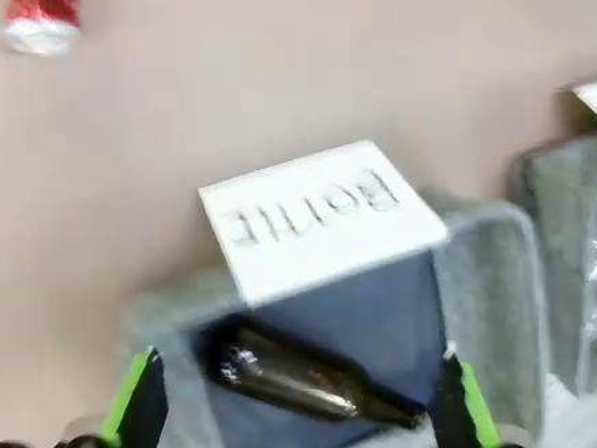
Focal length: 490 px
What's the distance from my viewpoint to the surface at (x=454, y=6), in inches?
15
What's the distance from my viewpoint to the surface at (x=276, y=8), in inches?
13
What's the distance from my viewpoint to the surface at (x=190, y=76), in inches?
12
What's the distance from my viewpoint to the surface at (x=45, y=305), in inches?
11
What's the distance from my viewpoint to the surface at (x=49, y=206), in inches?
11
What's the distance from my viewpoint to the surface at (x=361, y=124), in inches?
14
